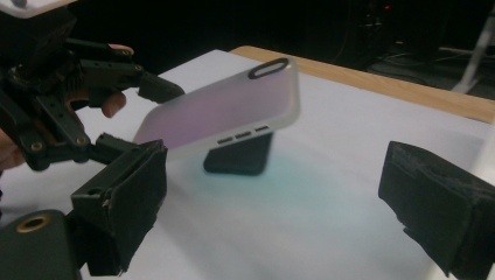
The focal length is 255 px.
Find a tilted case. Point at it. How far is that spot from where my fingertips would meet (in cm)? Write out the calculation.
Where the fingertips would meet: pixel (266, 154), depth: about 11.2 cm
Tilted case: pixel (225, 113), depth: about 17.3 cm
Ahead = object depth - fingertip depth = 17.3 - 11.2 = 6.1 cm
Right of the fingertips: about -2.3 cm
Down from the fingertips: about -2.4 cm
Straight-line distance = sqrt(ahead^2 + right^2 + down^2) = sqrt(6.1^2 + (-2.3)^2 + (-2.4)^2) = 6.9 cm
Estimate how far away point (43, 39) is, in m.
0.16
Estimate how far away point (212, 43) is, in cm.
140.4
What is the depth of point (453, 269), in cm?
6.5
